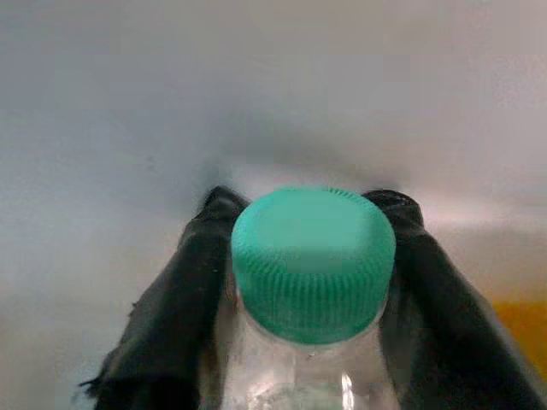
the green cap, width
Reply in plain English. Looks like 1.2 inches.
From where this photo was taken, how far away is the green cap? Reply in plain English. The green cap sits about 2.5 inches away.
